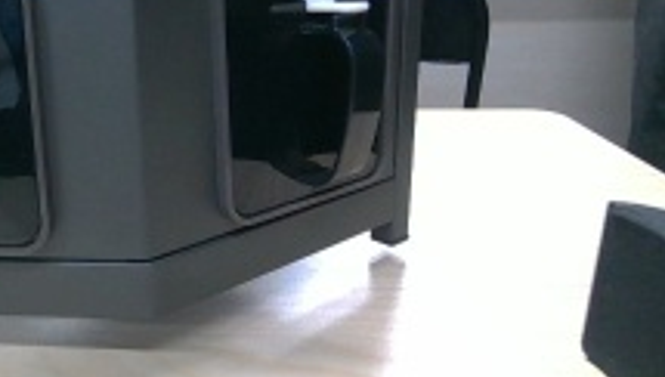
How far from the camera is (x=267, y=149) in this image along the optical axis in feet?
0.68

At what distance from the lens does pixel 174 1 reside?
0.570 ft

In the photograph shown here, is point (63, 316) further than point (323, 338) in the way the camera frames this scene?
No

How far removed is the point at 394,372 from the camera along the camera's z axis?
210 millimetres

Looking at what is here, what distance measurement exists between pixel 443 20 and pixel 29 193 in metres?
0.91

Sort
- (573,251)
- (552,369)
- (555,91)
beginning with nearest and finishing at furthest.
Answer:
(552,369) < (573,251) < (555,91)

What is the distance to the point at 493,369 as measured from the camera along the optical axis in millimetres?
215

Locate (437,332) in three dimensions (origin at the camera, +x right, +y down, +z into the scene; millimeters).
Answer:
(33, 48, 234)

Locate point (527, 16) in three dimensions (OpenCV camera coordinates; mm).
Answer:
(435, -396, 1657)

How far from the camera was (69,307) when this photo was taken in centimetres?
18.6

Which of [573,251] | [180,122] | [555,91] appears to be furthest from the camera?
[555,91]

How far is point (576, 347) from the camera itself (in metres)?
0.23

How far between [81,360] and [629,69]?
1.69m

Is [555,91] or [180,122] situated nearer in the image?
[180,122]

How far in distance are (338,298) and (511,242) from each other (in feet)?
0.32

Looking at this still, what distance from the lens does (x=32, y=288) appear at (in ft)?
0.60

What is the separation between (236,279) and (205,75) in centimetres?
6.5

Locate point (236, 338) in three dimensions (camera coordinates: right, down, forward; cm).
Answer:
(-3.2, 5.0, 22.1)

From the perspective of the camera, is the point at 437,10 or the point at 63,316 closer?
the point at 63,316

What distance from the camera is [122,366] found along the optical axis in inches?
7.87

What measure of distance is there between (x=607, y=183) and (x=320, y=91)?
24.8 centimetres

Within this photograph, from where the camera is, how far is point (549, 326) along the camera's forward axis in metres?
0.24
